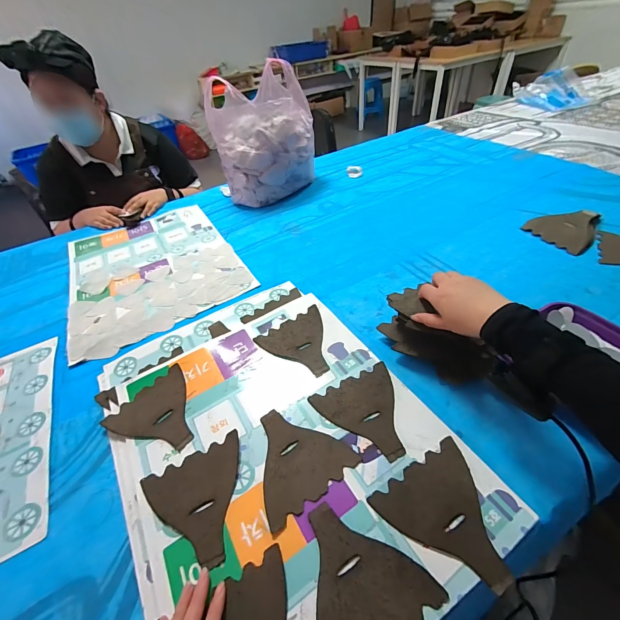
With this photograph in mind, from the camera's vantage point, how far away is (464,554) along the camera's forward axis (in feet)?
1.051

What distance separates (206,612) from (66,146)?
4.202 feet

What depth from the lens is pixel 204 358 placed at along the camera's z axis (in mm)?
539

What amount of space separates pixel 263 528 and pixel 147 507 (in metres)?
0.151

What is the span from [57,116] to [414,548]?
1290 millimetres

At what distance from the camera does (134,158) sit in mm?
1089

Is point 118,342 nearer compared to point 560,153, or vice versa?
point 118,342

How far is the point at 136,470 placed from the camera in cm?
41.4

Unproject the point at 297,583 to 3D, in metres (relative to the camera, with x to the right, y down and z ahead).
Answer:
(-0.013, 0.282, 0.317)

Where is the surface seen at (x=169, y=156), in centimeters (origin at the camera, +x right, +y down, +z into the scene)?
(-50.8, -55.4, 111.6)

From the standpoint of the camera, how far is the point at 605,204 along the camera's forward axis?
755 mm

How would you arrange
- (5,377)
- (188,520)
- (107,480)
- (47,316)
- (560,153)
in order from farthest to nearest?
(560,153) > (47,316) > (5,377) > (107,480) > (188,520)

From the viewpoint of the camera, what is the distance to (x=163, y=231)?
0.892 metres

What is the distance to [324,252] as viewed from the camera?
739 mm

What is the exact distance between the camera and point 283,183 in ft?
3.042

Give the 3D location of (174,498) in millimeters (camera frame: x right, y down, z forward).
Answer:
(-169, 237, 386)

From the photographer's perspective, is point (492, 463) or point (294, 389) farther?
point (294, 389)

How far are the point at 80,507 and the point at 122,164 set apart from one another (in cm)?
108.5

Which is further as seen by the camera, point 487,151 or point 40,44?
point 487,151

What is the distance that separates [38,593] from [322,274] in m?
0.613

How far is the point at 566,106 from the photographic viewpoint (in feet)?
4.423

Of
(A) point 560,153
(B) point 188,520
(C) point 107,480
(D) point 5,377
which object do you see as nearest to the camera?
(B) point 188,520

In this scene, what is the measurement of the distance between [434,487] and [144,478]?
1.206 ft
